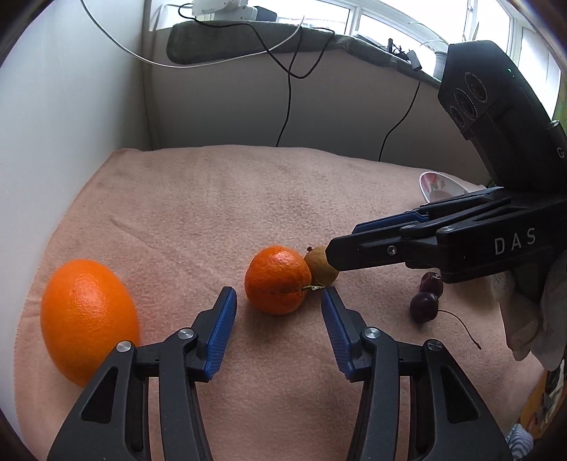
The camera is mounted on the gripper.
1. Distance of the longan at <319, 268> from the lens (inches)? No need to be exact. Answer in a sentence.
It's about 5 inches away.
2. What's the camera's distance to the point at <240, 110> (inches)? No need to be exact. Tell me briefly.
Roughly 14 inches.
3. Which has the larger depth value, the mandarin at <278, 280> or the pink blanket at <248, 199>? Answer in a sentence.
I'd go with the pink blanket.
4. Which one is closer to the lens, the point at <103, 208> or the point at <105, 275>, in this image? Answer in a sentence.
That's the point at <105, 275>.
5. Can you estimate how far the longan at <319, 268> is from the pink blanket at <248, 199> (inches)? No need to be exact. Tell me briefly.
Roughly 4 inches in a straight line.
